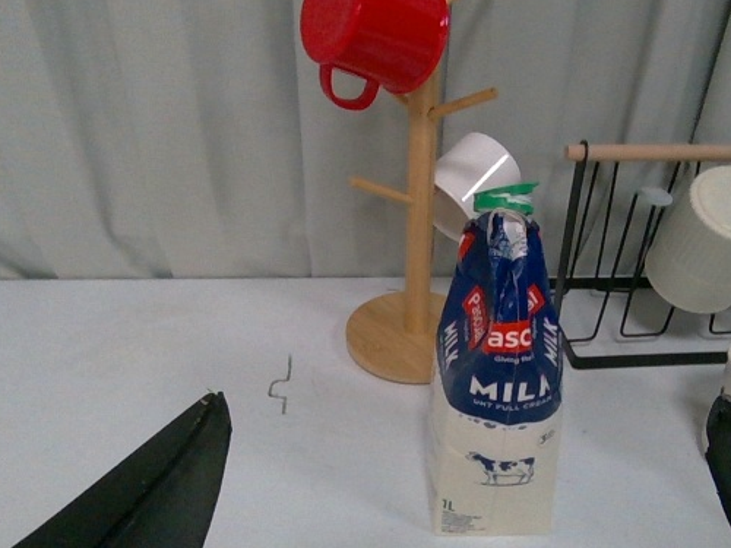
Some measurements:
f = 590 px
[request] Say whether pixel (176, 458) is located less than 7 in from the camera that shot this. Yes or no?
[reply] yes
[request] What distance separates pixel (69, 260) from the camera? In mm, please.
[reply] 614 mm
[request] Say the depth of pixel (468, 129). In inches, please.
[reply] 20.2 in
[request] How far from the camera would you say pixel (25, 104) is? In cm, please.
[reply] 50.3 cm
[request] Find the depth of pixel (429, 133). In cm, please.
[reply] 42.5 cm
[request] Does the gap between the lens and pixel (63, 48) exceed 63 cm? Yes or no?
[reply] no
